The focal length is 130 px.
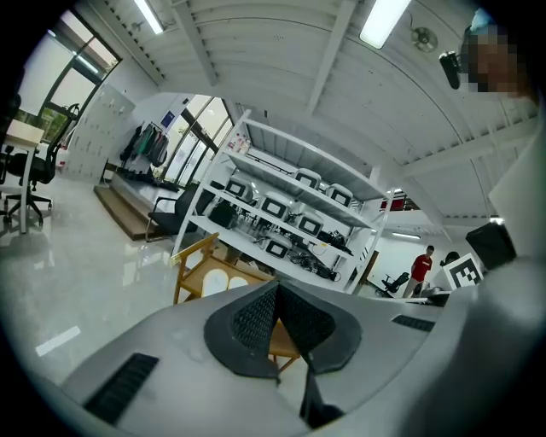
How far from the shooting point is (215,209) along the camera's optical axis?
57.09 inches

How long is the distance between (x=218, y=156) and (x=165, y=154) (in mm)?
3305

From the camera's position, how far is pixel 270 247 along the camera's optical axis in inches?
54.37

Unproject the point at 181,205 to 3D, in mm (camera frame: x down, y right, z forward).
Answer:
(-183, -1340, 1566)

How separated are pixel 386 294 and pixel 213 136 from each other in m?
9.759

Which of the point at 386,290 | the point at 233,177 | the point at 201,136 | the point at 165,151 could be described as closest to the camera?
the point at 233,177

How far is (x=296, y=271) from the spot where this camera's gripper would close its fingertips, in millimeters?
1345

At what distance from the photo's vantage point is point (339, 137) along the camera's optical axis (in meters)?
1.739

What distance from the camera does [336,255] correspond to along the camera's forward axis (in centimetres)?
188.5

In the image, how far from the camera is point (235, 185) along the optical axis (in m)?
1.414

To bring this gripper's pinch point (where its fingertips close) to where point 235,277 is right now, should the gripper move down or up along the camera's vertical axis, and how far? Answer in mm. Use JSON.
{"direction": "down", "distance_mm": 239}

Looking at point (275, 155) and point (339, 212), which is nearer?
point (339, 212)

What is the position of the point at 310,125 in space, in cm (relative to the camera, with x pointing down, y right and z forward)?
(-146.1, 51.8, 173.2)

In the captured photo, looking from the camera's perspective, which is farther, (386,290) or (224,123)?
(224,123)

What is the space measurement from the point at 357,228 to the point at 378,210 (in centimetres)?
42.7

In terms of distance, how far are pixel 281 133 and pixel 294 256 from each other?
146.4cm

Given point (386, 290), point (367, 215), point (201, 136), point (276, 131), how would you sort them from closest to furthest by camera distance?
point (276, 131) → point (367, 215) → point (386, 290) → point (201, 136)

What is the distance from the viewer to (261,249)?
141.0 centimetres

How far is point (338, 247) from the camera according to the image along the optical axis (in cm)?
139.9

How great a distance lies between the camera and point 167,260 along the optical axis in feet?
4.108

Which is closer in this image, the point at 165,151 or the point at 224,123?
the point at 165,151

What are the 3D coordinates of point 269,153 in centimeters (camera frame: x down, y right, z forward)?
(-96.5, -11.5, 179.1)

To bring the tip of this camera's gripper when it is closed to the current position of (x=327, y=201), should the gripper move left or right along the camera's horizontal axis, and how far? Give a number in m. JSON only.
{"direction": "right", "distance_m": 0.485}

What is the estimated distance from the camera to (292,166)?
1.822 meters

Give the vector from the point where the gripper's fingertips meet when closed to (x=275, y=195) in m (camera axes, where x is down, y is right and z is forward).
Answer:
(-0.283, -0.026, 1.195)

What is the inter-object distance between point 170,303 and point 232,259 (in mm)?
757

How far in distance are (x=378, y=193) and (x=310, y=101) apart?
153.0 centimetres
